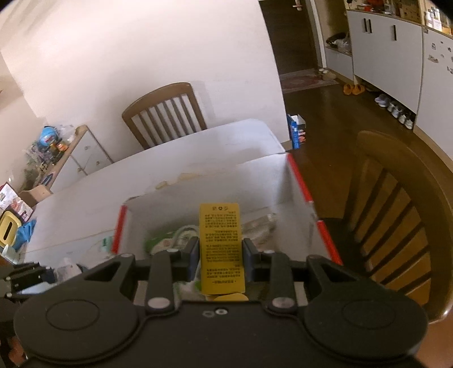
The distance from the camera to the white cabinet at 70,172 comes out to 38.1 in.
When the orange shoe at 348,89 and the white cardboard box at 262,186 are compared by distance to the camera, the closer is the white cardboard box.
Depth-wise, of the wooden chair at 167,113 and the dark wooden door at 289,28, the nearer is the wooden chair.
